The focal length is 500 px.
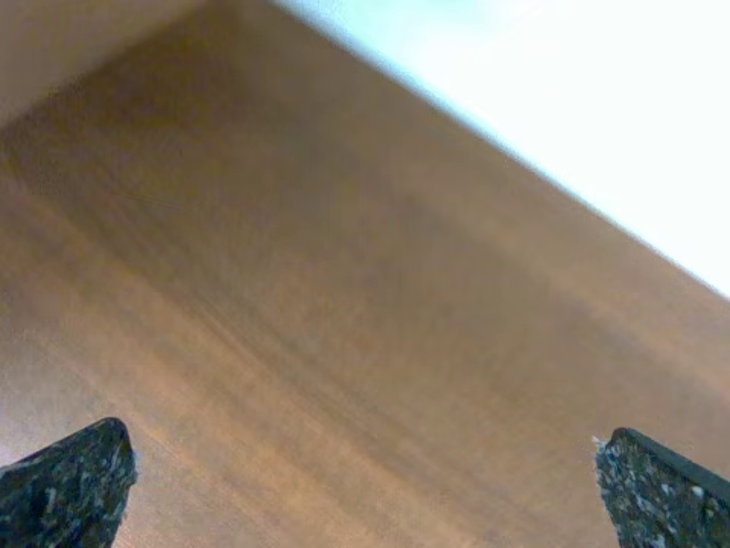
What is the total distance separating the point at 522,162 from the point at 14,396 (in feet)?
1.948

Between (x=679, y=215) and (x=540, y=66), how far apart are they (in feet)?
0.789

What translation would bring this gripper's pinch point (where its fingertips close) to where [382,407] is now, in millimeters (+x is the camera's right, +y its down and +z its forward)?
(15, 91, 370)

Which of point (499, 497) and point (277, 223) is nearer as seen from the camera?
point (499, 497)

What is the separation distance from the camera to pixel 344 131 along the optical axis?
1.986 feet

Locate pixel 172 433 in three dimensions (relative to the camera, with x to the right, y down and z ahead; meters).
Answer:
(-0.166, 0.137, 0.430)

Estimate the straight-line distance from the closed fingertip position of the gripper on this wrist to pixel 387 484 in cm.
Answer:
37.3

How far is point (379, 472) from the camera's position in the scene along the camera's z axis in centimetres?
43.9

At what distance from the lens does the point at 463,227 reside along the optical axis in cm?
56.8

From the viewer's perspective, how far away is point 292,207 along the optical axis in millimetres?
547

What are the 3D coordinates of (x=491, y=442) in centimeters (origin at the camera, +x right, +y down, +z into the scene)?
(12.1, 16.0, 46.5)

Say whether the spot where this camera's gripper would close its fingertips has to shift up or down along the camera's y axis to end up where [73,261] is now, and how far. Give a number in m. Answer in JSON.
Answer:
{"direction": "up", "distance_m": 0.047}

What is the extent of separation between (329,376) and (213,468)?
0.414ft

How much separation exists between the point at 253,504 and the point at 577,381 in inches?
13.26

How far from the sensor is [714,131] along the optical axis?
1.584 feet

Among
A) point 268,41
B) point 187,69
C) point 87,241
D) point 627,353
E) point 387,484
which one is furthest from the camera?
point 268,41

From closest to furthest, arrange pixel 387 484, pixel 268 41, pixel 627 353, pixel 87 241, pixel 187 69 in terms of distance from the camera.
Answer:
pixel 387 484, pixel 87 241, pixel 627 353, pixel 187 69, pixel 268 41

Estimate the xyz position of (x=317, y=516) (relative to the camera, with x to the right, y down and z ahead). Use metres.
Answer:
(-0.040, 0.205, 0.417)

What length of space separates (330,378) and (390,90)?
1.273ft

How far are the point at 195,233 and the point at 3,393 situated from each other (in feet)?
0.706

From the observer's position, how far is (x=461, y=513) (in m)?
0.434

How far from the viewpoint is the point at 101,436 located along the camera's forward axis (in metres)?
0.085

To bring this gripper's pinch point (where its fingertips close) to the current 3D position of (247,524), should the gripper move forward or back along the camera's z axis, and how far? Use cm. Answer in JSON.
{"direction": "forward", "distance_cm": 31.2}

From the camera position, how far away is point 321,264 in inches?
20.54

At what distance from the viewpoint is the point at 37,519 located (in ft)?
0.228

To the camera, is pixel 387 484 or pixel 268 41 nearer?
pixel 387 484
